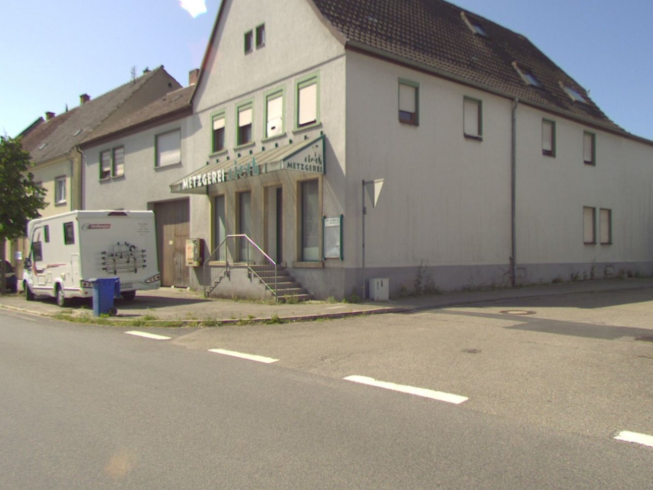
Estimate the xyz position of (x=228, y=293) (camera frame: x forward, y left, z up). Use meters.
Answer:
(15.66, 3.00, -1.45)

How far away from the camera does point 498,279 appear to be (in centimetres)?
1742

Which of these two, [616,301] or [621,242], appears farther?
[621,242]

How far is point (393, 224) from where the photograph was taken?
14.7m

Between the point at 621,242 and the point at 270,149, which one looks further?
the point at 621,242

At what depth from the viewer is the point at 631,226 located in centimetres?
2320

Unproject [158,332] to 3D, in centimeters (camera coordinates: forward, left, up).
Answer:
(1033, 334, -169)

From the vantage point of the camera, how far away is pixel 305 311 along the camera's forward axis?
12161mm

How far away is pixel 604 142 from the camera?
22.0 meters

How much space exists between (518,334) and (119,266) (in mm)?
11807

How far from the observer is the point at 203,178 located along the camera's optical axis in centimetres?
1637

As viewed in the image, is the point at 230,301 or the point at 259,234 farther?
the point at 259,234

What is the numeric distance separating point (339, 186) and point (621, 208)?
16.1m

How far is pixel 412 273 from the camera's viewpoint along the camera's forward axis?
49.4 ft

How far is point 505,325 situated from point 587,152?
602 inches

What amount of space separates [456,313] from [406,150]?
5.63 metres

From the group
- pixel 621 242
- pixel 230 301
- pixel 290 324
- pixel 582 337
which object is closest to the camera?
pixel 582 337

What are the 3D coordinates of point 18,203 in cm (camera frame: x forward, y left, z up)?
(2147, 1256, 163)

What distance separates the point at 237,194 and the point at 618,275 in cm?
1743

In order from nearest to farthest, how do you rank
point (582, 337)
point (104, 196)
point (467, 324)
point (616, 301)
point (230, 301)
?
1. point (582, 337)
2. point (467, 324)
3. point (616, 301)
4. point (230, 301)
5. point (104, 196)

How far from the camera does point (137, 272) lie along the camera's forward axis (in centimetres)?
1580

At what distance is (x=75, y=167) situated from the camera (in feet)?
92.5

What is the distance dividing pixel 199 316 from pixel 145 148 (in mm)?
13119
